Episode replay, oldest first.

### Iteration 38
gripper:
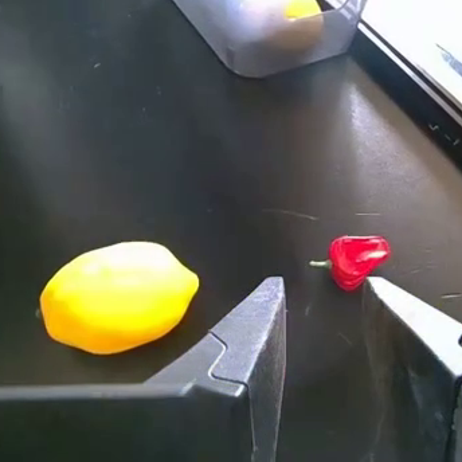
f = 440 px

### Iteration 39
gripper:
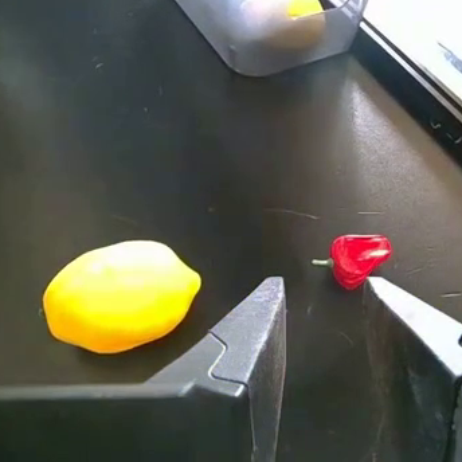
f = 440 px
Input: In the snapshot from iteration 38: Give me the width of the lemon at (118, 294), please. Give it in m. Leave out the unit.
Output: 0.047
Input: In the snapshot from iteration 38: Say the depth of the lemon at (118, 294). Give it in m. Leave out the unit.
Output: 0.192
